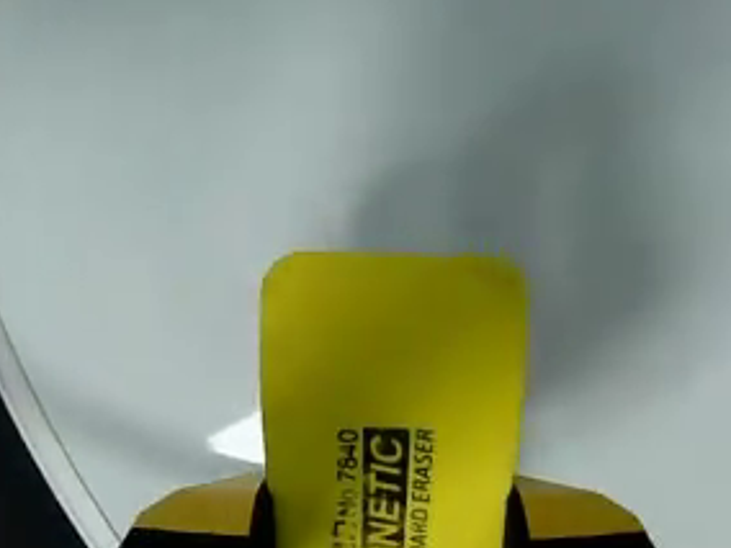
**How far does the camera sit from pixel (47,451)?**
6.7 inches

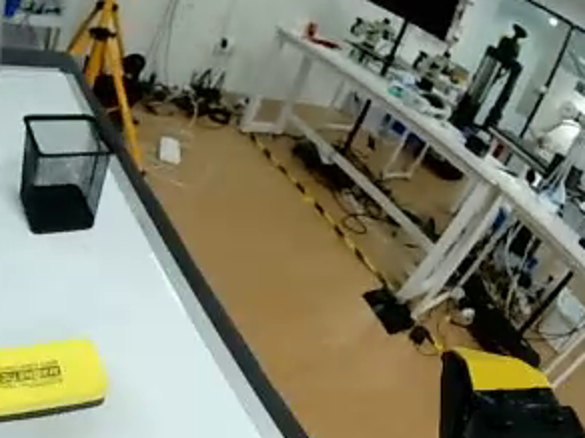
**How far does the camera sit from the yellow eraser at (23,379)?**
8.9 inches

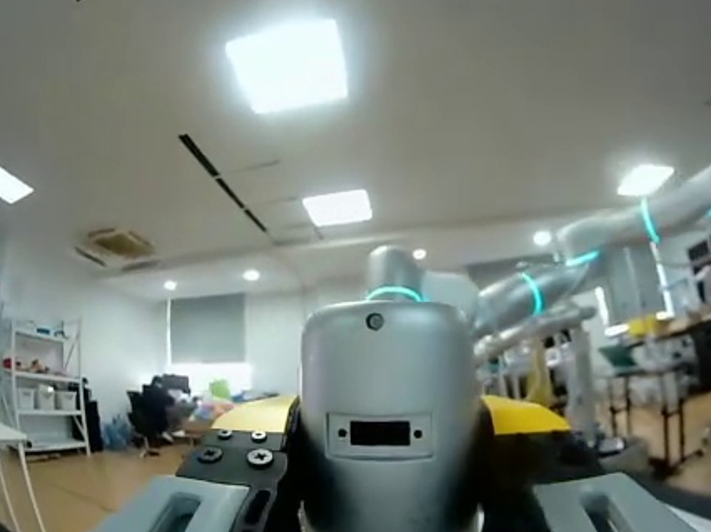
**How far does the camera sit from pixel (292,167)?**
107.9 inches

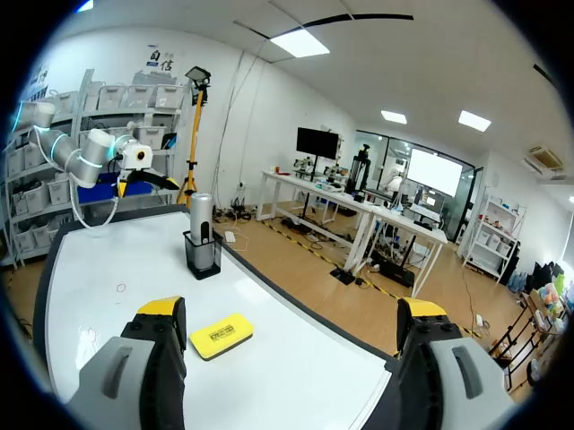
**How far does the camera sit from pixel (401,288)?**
69.1 inches

